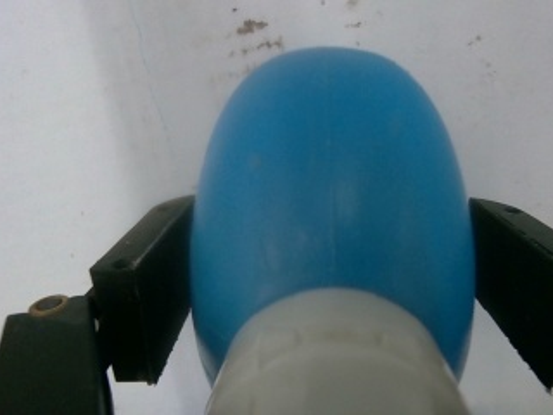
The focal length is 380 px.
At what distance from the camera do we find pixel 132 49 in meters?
0.212

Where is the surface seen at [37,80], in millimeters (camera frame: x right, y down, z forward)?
(-138, -73, 223)

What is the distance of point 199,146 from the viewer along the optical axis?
0.732 feet

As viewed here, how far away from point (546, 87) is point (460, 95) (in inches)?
1.80

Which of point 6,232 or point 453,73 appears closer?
point 453,73

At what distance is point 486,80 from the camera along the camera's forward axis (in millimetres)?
196

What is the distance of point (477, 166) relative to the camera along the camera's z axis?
0.687ft

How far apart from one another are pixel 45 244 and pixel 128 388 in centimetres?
12.1

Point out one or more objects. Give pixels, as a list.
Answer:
- white cap (336, 358)

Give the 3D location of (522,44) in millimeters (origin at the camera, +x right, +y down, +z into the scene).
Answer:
(129, -86, 189)

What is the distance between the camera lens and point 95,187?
0.238m

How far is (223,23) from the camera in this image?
0.203 metres

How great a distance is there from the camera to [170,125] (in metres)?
0.222

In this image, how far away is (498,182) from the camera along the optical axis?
0.211 metres

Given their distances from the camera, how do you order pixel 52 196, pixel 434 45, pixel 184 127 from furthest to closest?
pixel 52 196 → pixel 184 127 → pixel 434 45

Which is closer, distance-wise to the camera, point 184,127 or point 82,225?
point 184,127

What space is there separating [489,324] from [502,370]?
0.039 meters
